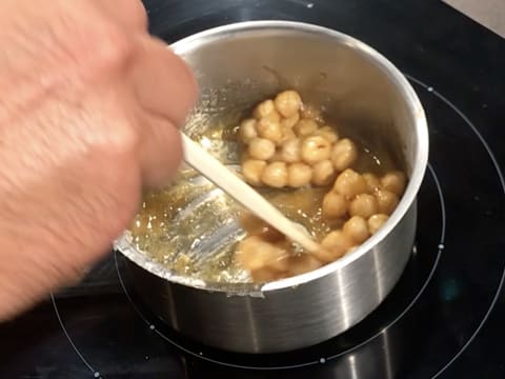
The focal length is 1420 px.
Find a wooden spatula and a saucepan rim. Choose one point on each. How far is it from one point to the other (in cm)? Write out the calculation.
Wooden spatula: pixel (244, 194), depth ~ 69.3 cm
Saucepan rim: pixel (368, 243), depth ~ 65.5 cm
Gap across the image ~ 6.2 cm
Depth gap = 69.3 - 65.5 = 3.8 cm
Straight-line distance = sqrt(gap across the image**2 + depth gap**2) = sqrt(6.2**2 + 3.8**2) = 7.3 cm
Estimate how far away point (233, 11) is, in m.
0.863
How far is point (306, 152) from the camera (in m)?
0.776
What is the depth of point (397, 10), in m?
0.843
